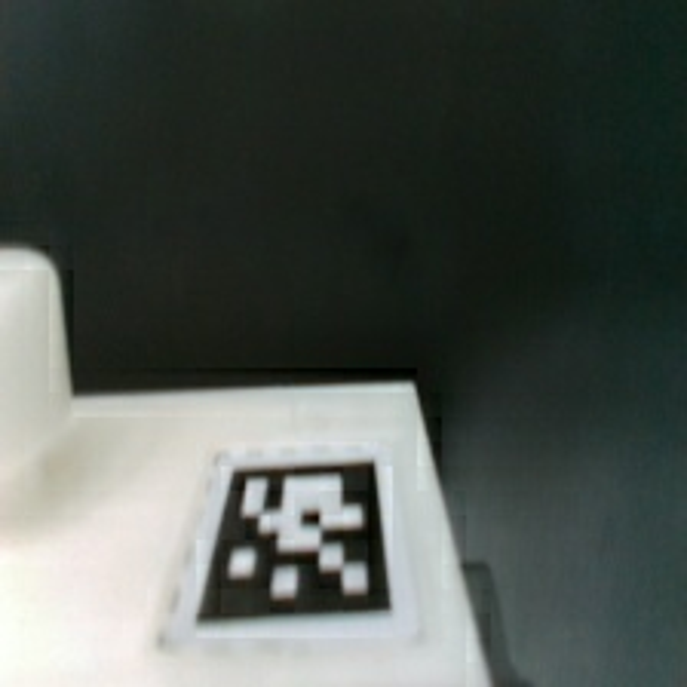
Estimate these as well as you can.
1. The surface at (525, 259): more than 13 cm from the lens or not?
nope
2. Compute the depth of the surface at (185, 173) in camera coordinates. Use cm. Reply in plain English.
The range from the camera to the surface at (185, 173) is 9.0 cm.
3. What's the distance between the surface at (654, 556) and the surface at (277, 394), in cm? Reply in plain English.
The 3D distance between the surface at (654, 556) and the surface at (277, 394) comes to 8.2 cm.
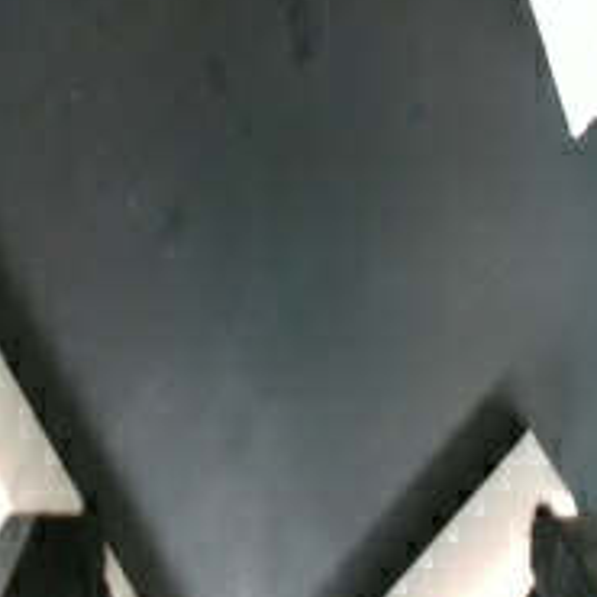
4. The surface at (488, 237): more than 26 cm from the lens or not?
nope
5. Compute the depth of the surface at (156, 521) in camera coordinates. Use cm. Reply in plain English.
The range from the camera to the surface at (156, 521) is 20.5 cm.
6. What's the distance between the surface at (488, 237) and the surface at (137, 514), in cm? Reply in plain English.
The 3D distance between the surface at (488, 237) and the surface at (137, 514) comes to 15.0 cm.
